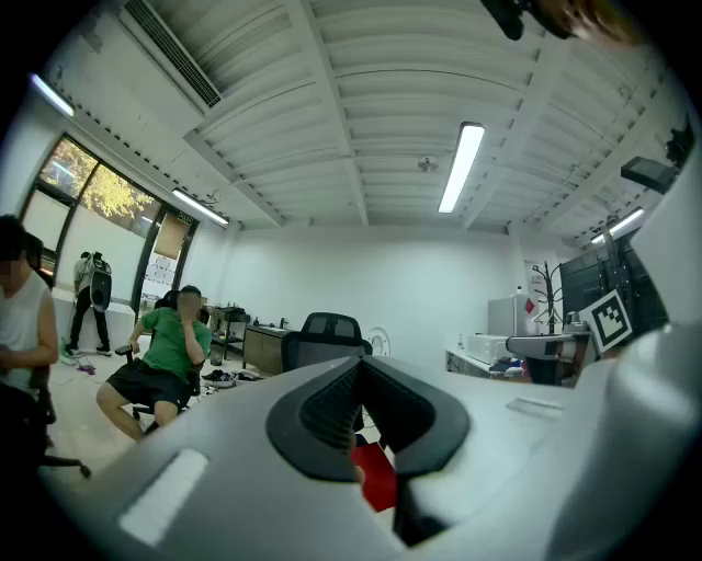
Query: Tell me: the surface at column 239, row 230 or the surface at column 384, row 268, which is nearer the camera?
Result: The surface at column 384, row 268.
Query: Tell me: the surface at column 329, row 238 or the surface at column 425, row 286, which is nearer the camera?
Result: The surface at column 425, row 286.
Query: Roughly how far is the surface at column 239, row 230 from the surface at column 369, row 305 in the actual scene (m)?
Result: 3.5 metres.
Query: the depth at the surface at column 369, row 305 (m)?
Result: 2.5 metres.
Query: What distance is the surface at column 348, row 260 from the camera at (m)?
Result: 2.7 metres.
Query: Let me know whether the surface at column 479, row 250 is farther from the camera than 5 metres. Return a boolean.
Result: False
